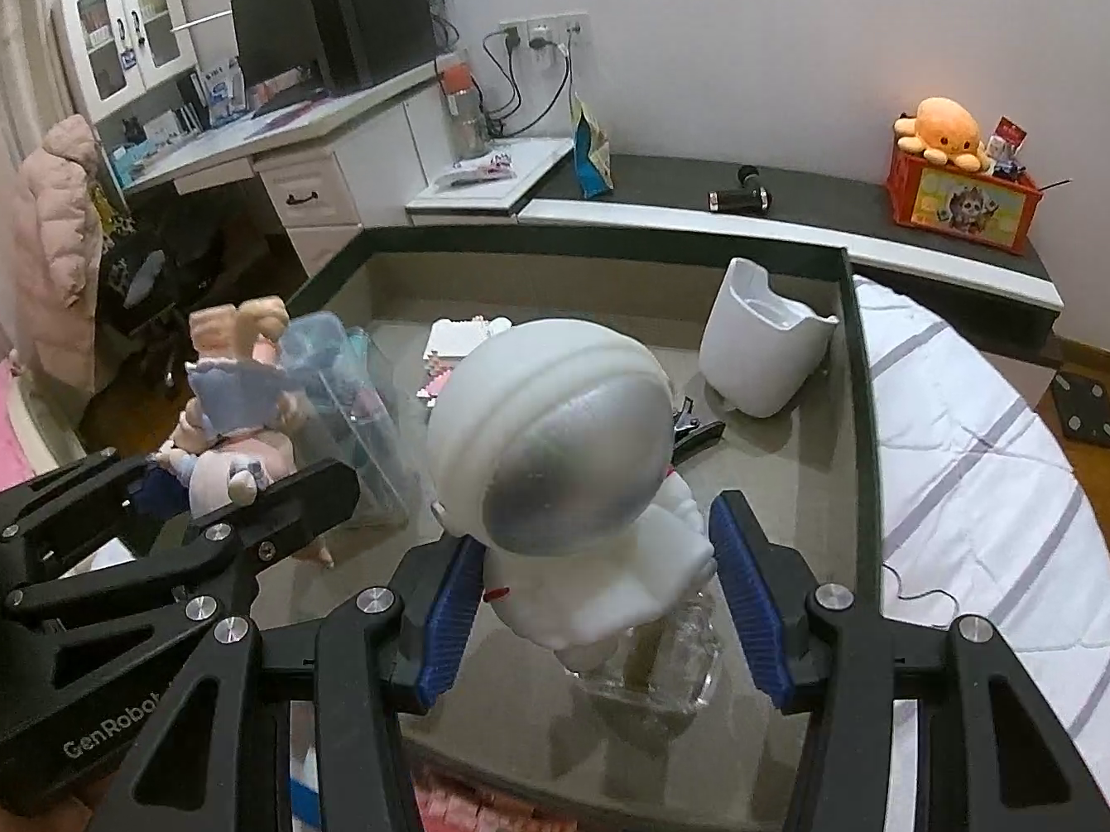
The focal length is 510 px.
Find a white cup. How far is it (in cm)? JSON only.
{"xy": [764, 338], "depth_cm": 19.4}
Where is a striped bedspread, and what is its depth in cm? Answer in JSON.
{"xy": [975, 487], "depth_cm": 17.8}
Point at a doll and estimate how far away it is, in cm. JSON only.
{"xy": [230, 404], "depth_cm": 12.2}
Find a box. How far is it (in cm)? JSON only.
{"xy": [859, 437], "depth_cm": 15.6}
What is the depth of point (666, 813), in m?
0.113
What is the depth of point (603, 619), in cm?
8.6
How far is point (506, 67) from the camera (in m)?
1.161
